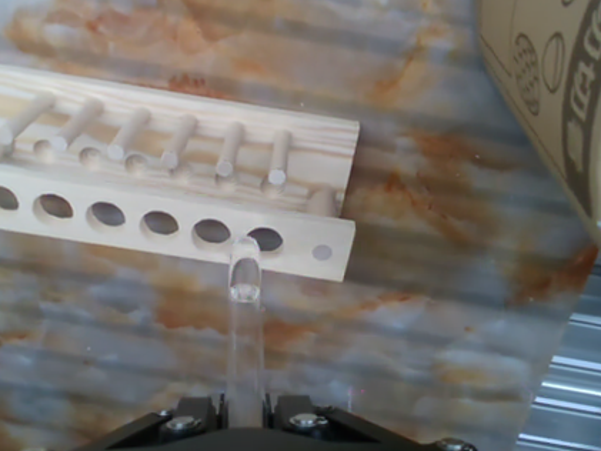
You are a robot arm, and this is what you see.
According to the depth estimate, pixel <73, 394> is 51.7 centimetres from the camera.
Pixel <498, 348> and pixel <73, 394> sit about 33.6 centimetres from each other.
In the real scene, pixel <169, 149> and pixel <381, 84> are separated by 13.7 centimetres, point to point.
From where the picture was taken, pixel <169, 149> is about 34.2 centimetres away.
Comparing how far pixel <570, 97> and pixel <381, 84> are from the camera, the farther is pixel <381, 84>.
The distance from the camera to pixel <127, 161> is 40.4 centimetres.
